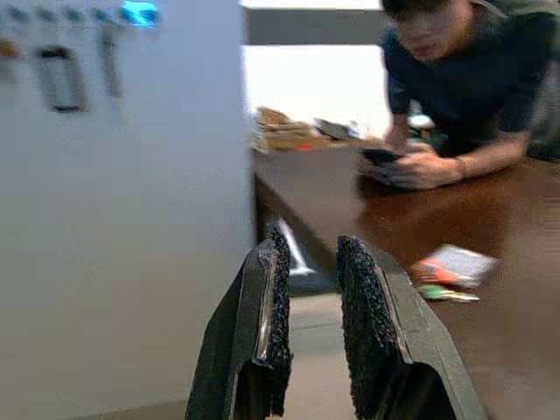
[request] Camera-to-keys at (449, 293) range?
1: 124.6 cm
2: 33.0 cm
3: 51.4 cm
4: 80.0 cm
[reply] 2
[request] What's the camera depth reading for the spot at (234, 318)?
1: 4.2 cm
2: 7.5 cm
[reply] 2
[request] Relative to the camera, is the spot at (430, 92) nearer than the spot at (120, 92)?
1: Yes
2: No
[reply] 2
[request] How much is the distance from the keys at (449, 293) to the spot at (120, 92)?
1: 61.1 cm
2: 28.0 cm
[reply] 1
